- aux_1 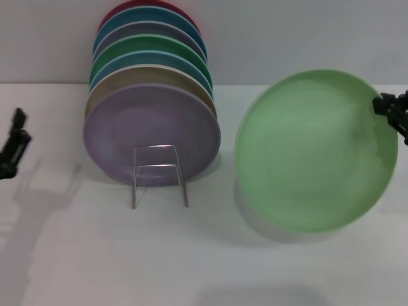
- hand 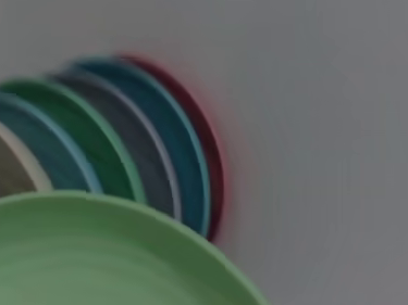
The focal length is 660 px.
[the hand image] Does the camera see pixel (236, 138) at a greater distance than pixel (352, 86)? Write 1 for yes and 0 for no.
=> 1
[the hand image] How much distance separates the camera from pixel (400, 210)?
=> approximately 45.1 cm
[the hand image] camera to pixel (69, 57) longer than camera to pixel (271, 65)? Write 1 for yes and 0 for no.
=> 1
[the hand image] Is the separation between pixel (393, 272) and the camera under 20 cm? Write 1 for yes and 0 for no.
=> 0
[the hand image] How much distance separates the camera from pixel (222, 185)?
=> approximately 51.5 cm
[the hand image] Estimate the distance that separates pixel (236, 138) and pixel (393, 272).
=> approximately 14.9 cm
